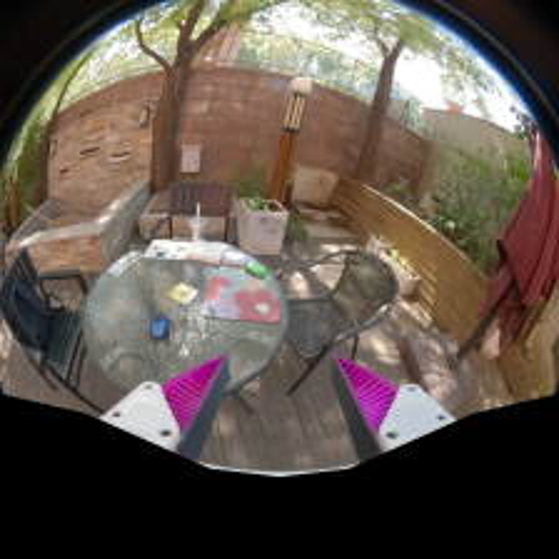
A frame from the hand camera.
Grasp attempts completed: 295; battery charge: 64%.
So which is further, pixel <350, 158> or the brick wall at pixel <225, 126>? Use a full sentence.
Between the brick wall at pixel <225, 126> and pixel <350, 158>, the one that lies farther from the camera is pixel <350, 158>.
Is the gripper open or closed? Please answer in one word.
Open
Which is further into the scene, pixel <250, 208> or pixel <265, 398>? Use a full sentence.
Looking at pixel <250, 208> and pixel <265, 398>, the one further back is pixel <250, 208>.
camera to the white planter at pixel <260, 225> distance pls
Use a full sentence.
In this image, the depth of the white planter at pixel <260, 225> is roughly 2.15m.
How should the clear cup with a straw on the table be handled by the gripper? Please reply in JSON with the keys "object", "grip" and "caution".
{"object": "clear cup with a straw", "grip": "gentle grasp around the sides", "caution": "keep it upright and avoid squeezing it or catching the straw"}
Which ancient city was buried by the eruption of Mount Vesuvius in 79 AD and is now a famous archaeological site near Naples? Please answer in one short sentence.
The city was Pompeii.
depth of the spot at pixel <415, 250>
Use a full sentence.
In this image, the depth of the spot at pixel <415, 250> is roughly 2.28m.
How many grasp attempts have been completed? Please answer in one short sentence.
A total of 295 grasp attempts have been completed.
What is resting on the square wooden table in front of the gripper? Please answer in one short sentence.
The table is actually round with a glass top, and it holds several items, including a floral-patterned mat and a small blue object.
